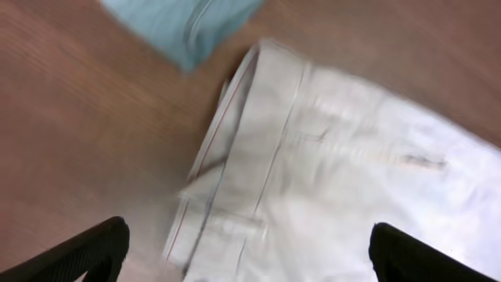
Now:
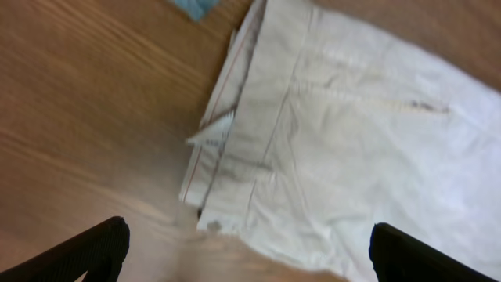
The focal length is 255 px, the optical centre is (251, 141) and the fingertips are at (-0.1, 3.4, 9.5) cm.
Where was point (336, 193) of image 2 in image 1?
[330, 250]
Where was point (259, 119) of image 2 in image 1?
[249, 172]
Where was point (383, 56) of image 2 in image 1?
[377, 110]
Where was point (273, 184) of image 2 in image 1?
[264, 242]
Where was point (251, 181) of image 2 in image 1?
[241, 238]
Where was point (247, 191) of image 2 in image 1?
[237, 249]
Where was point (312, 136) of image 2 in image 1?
[305, 190]
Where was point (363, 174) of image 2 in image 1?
[359, 229]
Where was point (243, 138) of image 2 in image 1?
[232, 191]
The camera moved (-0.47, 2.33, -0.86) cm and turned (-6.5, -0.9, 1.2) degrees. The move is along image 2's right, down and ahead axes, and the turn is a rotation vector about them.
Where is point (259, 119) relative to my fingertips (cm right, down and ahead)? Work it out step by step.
Same point in image 1: (249, 172)
Lens distortion: small
Corrected for the turn = (249, 172) rotated by (6.5, 0.9, -1.2) degrees = (253, 143)
Shift in y = 143 − 119 = 24 px
Pixels from centre = 143 − 141 = 2 px
Depth = (focal length × move down − pixels from centre × move ahead) ÷ shift = (255 × 2.33 − 2 × (-0.86)) ÷ 24 = (594.15 − (-1.72)) ÷ 24 = 595.87 ÷ 24 = 24.8 cm
Right of the camera = (x − centre x) × depth ÷ focal length = (259 − 251) × 24.8 ÷ 255 = 0.8 cm
Down from the camera = (y − centre y) × depth ÷ focal length = (119 − 141) × 24.8 ÷ 255 = -2.1 cm
Offset = (right, down, depth) − fingertips = (0.8, -2.1, 24.8) − (-0.1, 3.4, 9.5) = (0.9, -5.5, 15.3) cm
Between the fingers? no
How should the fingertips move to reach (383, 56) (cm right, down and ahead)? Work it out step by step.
Same point in image 1: (377, 110)
Lens distortion: small
Corrected for the turn = (377, 110) rotated by (6.5, 0.9, -1.2) degrees = (384, 77)
Shift in y = 77 − 56 = 21 px
Pixels from centre = 77 − 141 = -64 px
Depth = (focal length × move down − pixels from centre × move ahead) ÷ shift = (255 × 2.33 − (-64) × (-0.86)) ÷ 21 = (594.15 − 55.04) ÷ 21 = 539.11 ÷ 21 = 25.7 cm
Right of the camera ≈ 13.5 cm
Down from the camera ≈ -8.7 cm
Offset = (right, down, depth) − fingertips = (13.5, -8.7, 25.7) − (-0.1, 3.4, 9.5) = (13.6, -12.1, 16.2) cm
Between the fingers? no
